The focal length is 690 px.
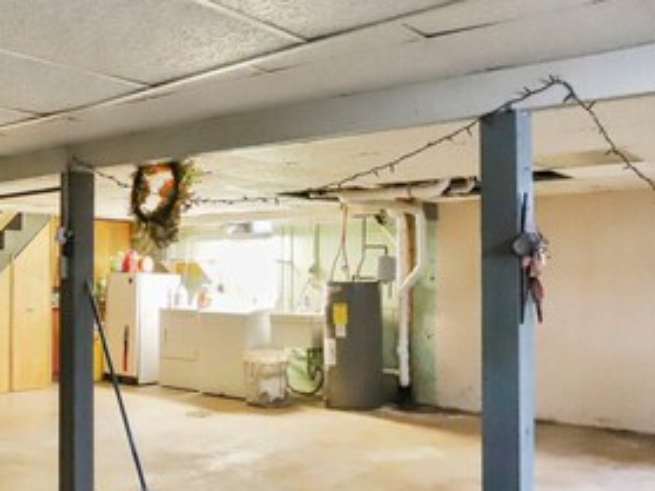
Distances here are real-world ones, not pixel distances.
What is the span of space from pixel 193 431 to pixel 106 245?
13.2 feet

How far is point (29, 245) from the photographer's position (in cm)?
783

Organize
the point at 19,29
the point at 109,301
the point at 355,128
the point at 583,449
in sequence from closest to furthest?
1. the point at 19,29
2. the point at 355,128
3. the point at 583,449
4. the point at 109,301

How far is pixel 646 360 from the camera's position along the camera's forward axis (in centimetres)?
616

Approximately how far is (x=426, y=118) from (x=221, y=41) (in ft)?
2.93

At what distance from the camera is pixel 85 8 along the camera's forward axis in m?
1.82

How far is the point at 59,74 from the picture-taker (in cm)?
246

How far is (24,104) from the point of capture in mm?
2911

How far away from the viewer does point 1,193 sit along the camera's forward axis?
6.11 m

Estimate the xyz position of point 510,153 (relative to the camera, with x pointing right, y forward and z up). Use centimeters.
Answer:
(65, 254, 33)

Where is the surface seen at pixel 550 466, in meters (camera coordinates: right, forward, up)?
(1.58, 4.99, -1.57)

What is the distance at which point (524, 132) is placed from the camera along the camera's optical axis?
2.55m

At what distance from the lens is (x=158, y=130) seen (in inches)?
138

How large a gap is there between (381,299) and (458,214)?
3.82ft

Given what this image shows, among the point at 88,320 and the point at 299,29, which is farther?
the point at 88,320

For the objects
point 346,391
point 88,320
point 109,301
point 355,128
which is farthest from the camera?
point 109,301

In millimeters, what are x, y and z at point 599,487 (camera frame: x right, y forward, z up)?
(1742, 4518, -1557)

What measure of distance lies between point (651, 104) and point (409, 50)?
1.37m

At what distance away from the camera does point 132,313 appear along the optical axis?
8264mm

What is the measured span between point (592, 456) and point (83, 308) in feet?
12.7

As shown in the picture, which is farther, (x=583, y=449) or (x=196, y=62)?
(x=583, y=449)

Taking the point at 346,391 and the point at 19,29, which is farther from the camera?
the point at 346,391

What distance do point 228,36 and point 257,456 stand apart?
3.79 meters
